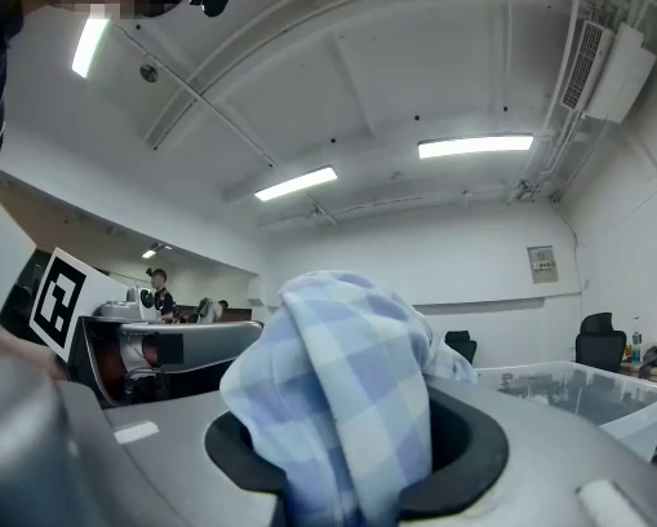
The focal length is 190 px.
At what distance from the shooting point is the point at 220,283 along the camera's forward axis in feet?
16.54

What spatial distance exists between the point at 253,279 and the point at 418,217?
11.360 feet

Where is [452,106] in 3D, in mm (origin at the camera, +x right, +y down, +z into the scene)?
(1307, -1787, 1583)

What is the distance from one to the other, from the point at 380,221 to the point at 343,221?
700 mm

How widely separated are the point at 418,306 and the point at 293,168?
274.3cm

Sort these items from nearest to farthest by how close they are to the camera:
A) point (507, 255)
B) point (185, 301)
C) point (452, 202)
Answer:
point (507, 255), point (452, 202), point (185, 301)

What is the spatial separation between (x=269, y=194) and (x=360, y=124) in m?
1.46

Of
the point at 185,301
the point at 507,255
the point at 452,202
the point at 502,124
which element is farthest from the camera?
the point at 185,301

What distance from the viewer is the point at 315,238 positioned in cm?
384.0

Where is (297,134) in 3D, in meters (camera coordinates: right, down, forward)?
(-0.438, -1.671, 2.324)

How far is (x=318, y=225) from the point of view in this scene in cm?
390.6

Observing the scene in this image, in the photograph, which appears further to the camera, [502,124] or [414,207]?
[414,207]

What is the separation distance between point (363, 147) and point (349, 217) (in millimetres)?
1462

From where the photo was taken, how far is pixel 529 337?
1.73 metres

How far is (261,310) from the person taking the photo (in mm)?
3957

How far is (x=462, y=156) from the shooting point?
211.3cm

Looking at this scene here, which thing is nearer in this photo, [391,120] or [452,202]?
[391,120]

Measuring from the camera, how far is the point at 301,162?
2.66 m

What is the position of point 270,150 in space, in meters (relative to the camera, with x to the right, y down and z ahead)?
(-0.857, -1.606, 2.584)

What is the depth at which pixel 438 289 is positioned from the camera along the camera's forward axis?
2565mm

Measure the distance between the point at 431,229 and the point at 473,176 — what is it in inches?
40.63

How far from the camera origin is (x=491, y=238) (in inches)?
91.62

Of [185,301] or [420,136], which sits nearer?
[420,136]
